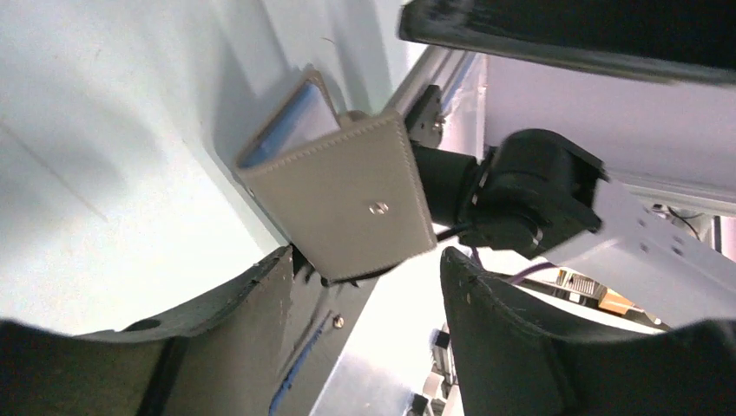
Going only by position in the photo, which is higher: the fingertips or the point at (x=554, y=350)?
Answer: the fingertips
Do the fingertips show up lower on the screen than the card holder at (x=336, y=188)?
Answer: yes
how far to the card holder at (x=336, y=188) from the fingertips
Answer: 1.9 in
